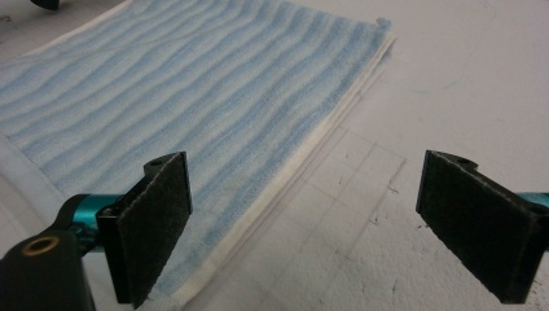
Q: Find the distance between the surface at 52,95 and the surface at 338,157. Give it in millimeters. Answer in JSON.
A: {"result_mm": 225}
Q: Please estimate how far the surface at 417,290 lies from the surface at 193,245. Give it in millimeters. Answer in JSON.
A: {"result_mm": 107}
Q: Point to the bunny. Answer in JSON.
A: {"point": null}
Q: Point to the mat, then give the depth in millimeters. Answer in JSON.
A: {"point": [206, 112], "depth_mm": 199}
